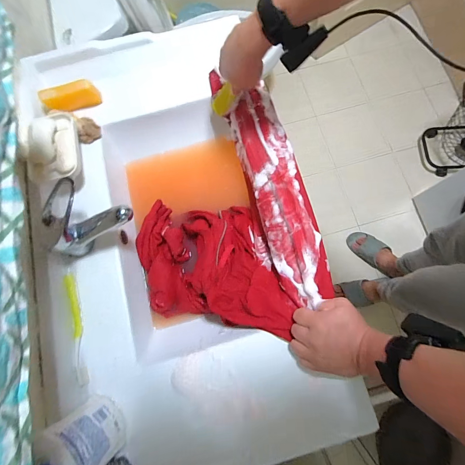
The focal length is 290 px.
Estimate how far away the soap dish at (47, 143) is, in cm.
52.8
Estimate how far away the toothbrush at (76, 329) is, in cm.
49.8
